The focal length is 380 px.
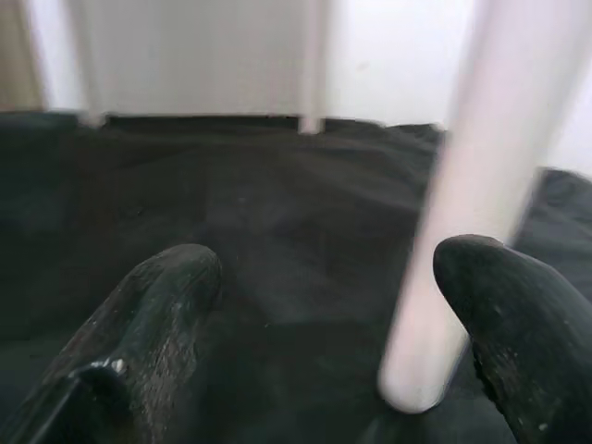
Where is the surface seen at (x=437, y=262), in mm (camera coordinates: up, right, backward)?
(-12, 37, -98)

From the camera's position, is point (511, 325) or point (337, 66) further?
point (337, 66)

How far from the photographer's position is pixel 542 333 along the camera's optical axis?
63 mm

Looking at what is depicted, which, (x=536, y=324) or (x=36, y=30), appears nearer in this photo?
(x=536, y=324)

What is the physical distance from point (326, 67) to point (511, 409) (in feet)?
2.22

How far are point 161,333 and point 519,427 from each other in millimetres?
63

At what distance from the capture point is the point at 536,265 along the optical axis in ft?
0.24

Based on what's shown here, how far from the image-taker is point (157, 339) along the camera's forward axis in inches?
2.51

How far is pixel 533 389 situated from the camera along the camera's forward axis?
0.06 m

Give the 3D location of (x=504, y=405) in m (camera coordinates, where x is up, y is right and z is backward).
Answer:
(-0.034, 0.038, -0.069)

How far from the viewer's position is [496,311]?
2.81 inches

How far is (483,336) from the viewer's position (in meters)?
0.07

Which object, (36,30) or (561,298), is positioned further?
(36,30)

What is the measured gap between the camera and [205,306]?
0.281 ft

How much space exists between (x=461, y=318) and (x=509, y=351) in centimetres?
1.8

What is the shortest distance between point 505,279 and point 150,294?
67mm

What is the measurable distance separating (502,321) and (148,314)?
0.06m

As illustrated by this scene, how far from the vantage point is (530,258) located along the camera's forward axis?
0.248ft

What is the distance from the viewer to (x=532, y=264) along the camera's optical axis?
0.239 feet

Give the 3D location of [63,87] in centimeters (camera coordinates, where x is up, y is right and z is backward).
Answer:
(20.2, -36.3, -58.7)

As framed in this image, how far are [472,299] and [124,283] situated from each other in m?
0.07
